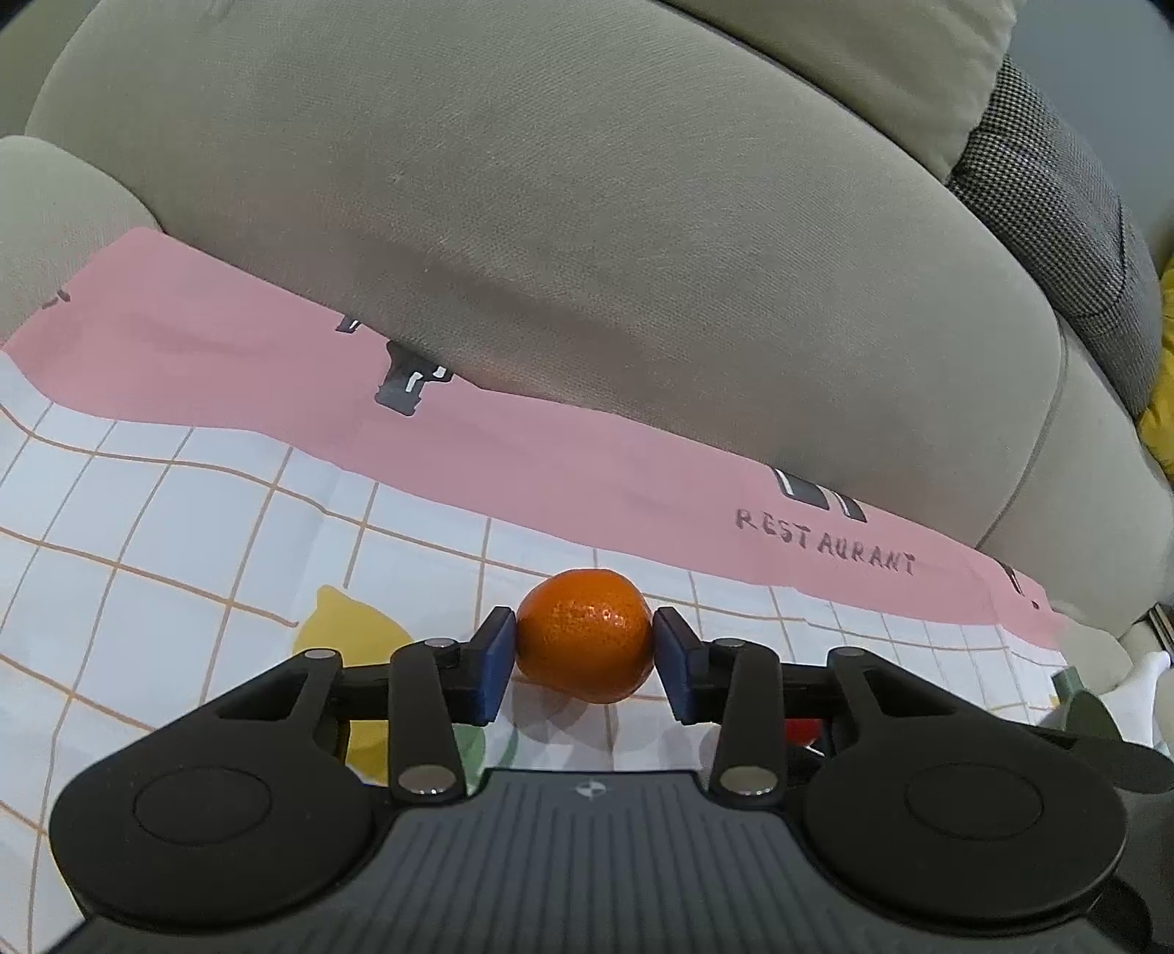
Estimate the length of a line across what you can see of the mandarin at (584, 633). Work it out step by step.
True span ≈ 3.8 cm
Edges: (584, 569), (584, 700)
Span in pixels = 700 - 569 = 131 px
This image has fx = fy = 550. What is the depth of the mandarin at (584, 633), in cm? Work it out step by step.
Distance from the camera = focal length × true span / span in pixels = 550 × 3.8 / 131 = 16.0 cm
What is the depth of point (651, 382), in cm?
33.6
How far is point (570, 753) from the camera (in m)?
0.17
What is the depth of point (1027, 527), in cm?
45.9
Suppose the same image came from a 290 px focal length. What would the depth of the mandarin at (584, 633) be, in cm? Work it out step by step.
Distance from the camera = focal length × true span / span in pixels = 290 × 3.8 / 131 = 8.4 cm
